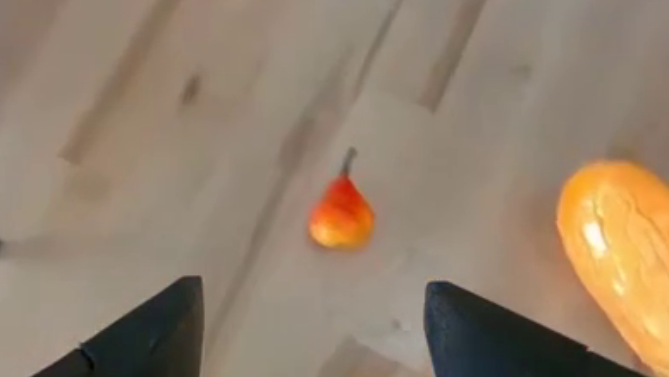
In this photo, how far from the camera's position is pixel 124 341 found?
0.242ft

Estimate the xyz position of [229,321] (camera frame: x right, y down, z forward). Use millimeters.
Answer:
(-53, 66, 271)

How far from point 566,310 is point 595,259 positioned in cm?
4.2

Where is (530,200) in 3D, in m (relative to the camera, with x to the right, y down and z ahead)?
(0.099, 0.006, 0.299)

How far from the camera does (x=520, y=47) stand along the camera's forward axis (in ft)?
1.06

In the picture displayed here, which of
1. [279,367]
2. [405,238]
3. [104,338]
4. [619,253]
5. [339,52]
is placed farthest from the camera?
[339,52]

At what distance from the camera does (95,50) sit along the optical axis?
1.012ft

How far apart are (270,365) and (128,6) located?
0.721ft

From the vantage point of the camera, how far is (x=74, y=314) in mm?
266

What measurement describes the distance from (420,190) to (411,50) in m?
0.08

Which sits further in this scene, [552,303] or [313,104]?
[313,104]

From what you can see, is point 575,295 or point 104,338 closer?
point 104,338

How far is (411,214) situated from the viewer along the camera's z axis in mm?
293

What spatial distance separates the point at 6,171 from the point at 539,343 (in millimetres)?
293

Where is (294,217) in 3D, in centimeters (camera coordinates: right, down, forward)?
(-2.1, 1.5, 28.8)

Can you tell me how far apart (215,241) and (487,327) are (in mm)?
213

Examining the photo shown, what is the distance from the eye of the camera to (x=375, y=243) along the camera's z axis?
28.7cm

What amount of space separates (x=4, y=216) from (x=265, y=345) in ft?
0.51

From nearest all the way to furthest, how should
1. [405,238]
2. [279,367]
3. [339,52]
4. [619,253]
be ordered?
[619,253], [279,367], [405,238], [339,52]

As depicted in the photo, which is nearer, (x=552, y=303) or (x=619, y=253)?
(x=619, y=253)

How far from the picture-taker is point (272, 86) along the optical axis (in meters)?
0.31

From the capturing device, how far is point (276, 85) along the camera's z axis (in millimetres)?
309

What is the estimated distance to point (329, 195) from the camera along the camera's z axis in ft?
0.89
